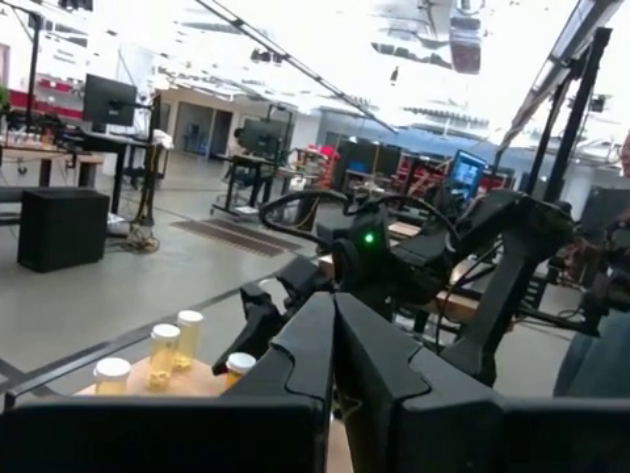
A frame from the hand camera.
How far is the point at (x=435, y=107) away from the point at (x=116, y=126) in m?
3.48m
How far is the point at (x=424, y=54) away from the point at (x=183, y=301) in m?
3.86m
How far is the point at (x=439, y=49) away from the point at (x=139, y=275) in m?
3.99m
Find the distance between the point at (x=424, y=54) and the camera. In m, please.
4.90m
